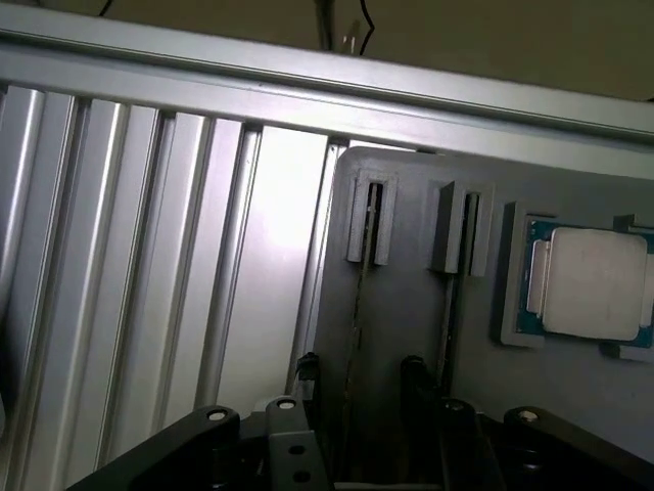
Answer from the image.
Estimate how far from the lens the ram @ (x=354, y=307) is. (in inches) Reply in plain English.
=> In camera coordinates, the ram @ (x=354, y=307) has a depth of 6.6 inches.
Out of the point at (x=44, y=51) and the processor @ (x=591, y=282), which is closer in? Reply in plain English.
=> Comparing the point at (x=44, y=51) and the processor @ (x=591, y=282), the smaller distance from the camera belongs to the processor @ (x=591, y=282).
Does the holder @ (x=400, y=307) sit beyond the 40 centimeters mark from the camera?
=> nope
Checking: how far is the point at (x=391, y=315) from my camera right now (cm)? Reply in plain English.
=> In this image, the depth of the point at (x=391, y=315) is roughly 16.9 centimeters.
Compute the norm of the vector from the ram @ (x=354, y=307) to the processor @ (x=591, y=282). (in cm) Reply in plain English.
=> distance from the ram @ (x=354, y=307) to the processor @ (x=591, y=282) is roughly 9.3 centimeters
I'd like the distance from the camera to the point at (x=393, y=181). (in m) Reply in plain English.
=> The estimated depth of the point at (x=393, y=181) from the camera is 0.151 meters.
